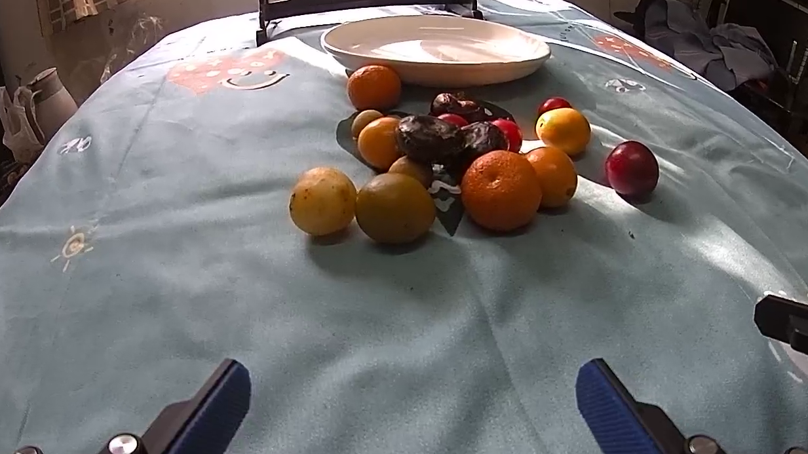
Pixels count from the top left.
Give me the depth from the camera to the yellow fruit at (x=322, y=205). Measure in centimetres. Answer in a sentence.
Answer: The yellow fruit at (x=322, y=205) appears at a camera distance of 20.6 cm.
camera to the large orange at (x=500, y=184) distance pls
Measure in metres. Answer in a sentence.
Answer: In camera coordinates, the large orange at (x=500, y=184) has a depth of 0.205 m.
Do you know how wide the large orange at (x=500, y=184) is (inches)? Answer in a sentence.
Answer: A grasp on the large orange at (x=500, y=184) requires a jaw opening of about 1.7 in.
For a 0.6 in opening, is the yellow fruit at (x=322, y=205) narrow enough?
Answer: Nope
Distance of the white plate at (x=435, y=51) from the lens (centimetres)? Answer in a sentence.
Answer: In camera coordinates, the white plate at (x=435, y=51) has a depth of 44.5 cm.
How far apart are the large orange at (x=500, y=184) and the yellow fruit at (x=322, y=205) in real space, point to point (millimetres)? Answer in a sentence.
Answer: distance from the large orange at (x=500, y=184) to the yellow fruit at (x=322, y=205) is roughly 94 mm
